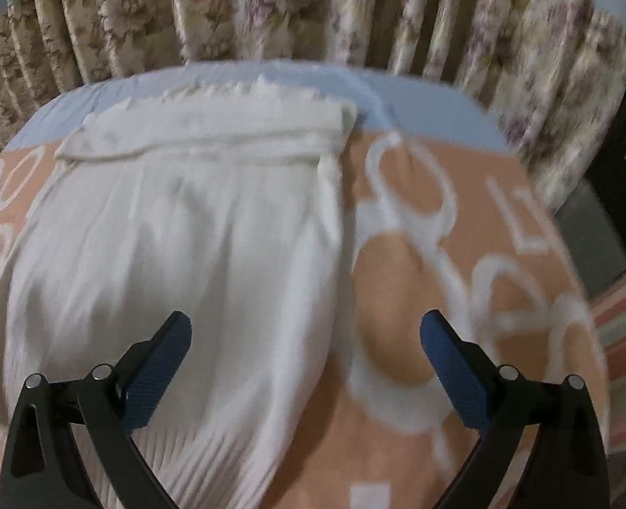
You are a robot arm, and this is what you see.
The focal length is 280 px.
Prompt: need distance the spot at pixel (535, 257) to the spot at pixel (350, 32)
(in millimeters)
Response: 587 mm.

Prompt: need distance the spot at pixel (457, 177) to the spot at pixel (62, 265)
(in millimeters)
Response: 440 mm.

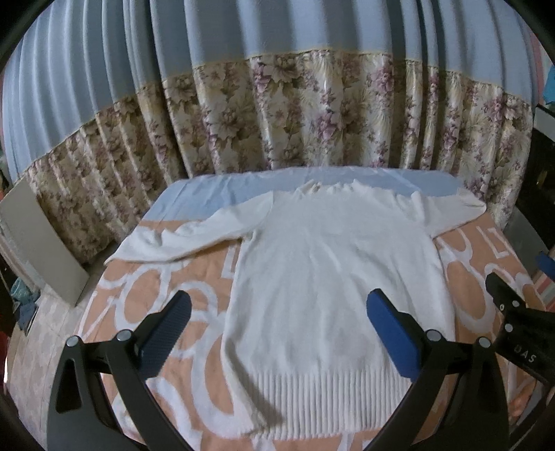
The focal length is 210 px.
Prompt: need distance the spot at pixel (367, 206) to the spot at pixel (230, 324)
(in millimeters)
Response: 381 mm.

Prompt: need distance the spot at pixel (102, 219) to the spot at pixel (448, 249)
(in millimeters)
Response: 1785 mm.

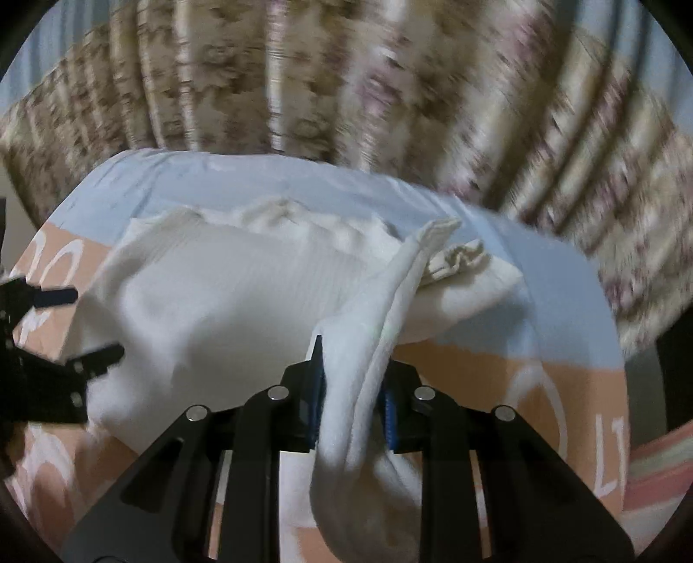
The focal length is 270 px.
Prompt: need distance the spot at pixel (154, 236) to the spot at pixel (400, 119)
(in millimeters)
Response: 429 mm.

Prompt: need distance the spot at pixel (211, 111) to the spot at pixel (479, 218)
(in millimeters)
Response: 593 mm.

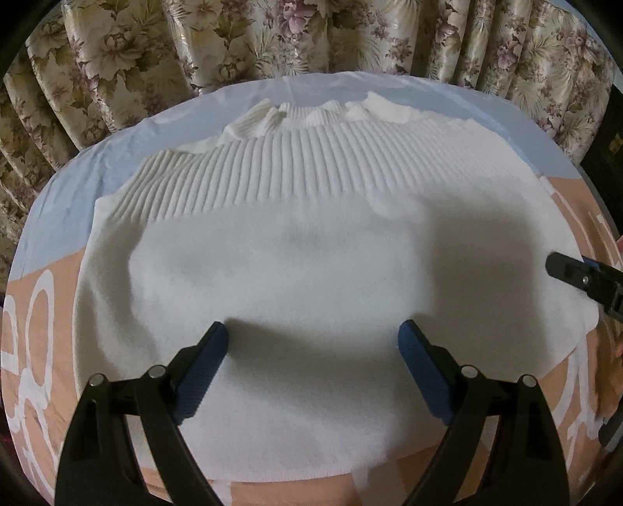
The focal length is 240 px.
Prompt: need distance the spot at pixel (257, 171) to the spot at pixel (199, 398)
(in millimeters)
Response: 146 mm.

Prompt: need distance the spot at pixel (253, 287) to the spot at pixel (279, 149)
(in millimeters)
Response: 114 mm.

